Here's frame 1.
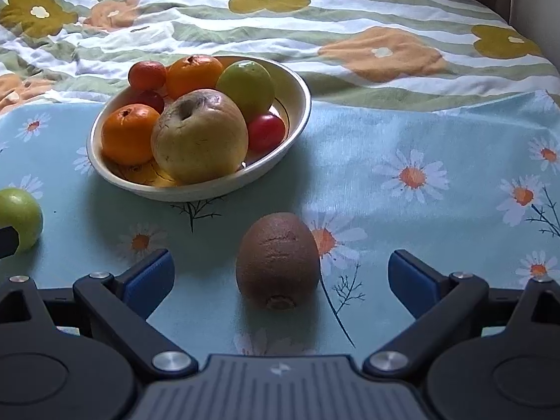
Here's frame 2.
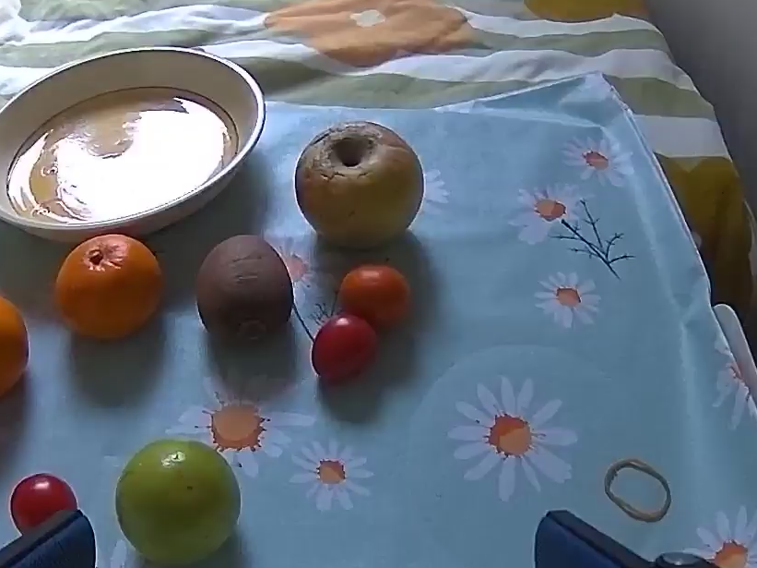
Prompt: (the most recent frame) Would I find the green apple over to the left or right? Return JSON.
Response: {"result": "left"}

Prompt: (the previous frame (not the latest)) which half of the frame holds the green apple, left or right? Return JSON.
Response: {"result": "left"}

